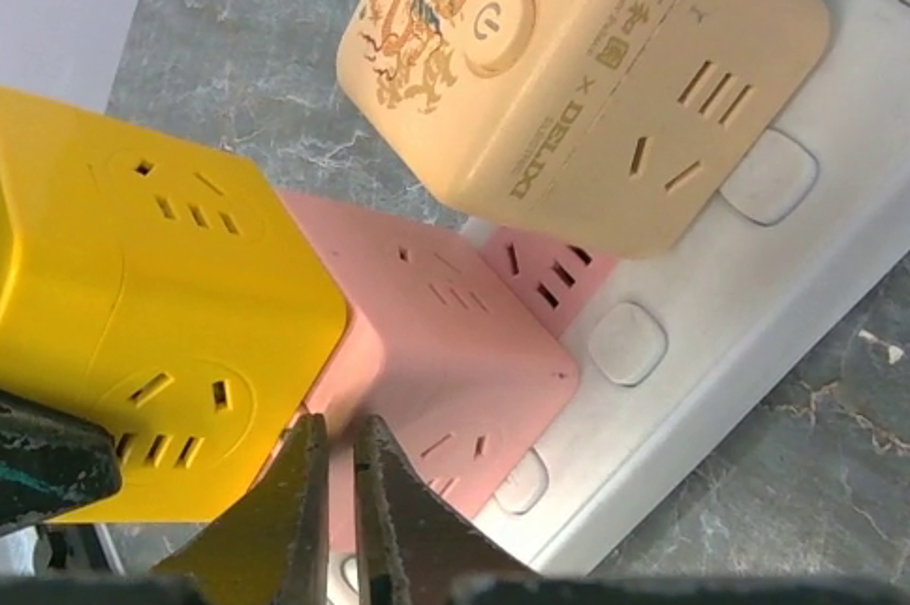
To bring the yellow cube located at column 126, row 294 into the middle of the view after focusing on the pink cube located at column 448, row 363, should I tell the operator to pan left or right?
left
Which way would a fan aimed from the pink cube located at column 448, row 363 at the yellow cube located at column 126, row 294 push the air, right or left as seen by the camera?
left
